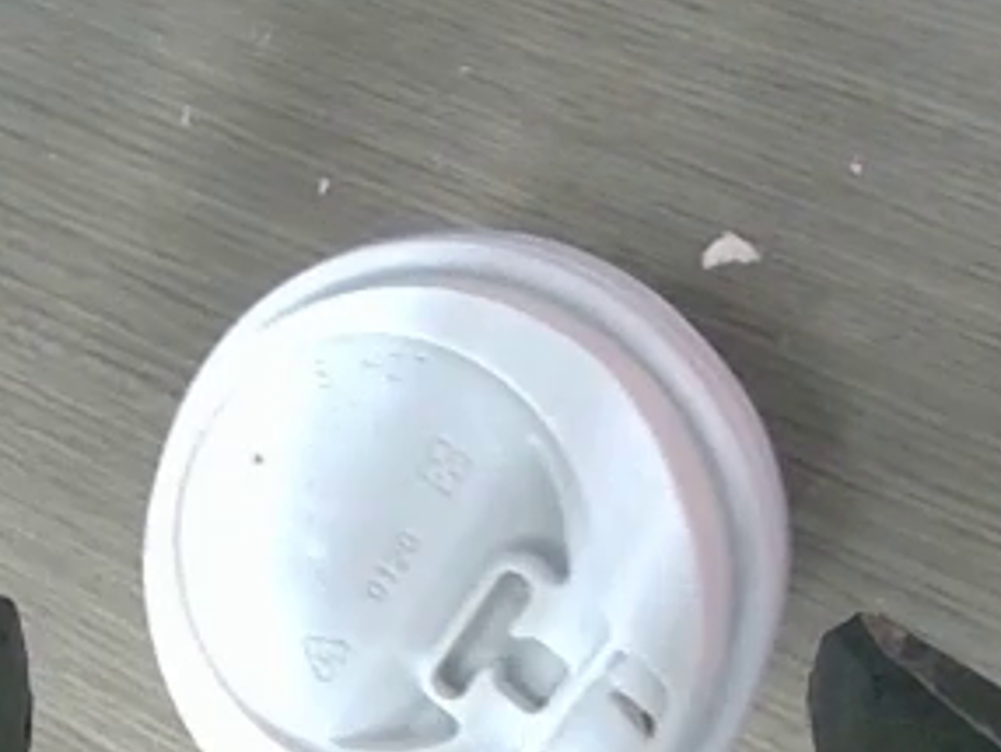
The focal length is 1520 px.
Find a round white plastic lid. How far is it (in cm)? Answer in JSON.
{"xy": [470, 487], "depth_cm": 18.9}
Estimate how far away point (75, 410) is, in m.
0.328
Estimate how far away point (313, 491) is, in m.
0.196
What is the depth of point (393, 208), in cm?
30.2
